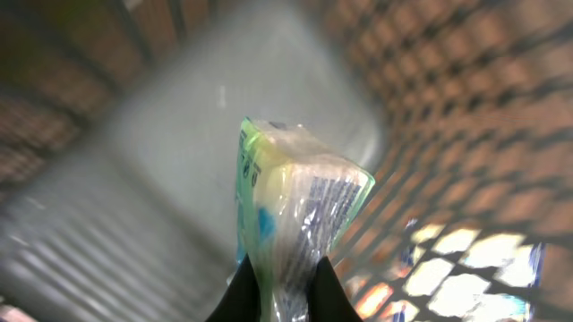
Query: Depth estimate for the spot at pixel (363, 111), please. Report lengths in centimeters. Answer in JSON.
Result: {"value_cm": 32.1}
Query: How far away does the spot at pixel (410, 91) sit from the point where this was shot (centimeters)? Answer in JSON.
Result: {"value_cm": 26.2}
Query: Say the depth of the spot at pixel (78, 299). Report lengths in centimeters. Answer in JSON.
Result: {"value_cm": 25.9}
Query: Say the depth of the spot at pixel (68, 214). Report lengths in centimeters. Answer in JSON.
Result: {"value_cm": 25.1}
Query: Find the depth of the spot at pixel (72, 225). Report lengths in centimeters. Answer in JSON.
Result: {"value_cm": 25.4}
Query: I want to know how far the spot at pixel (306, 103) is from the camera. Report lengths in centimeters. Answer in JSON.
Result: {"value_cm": 30.4}
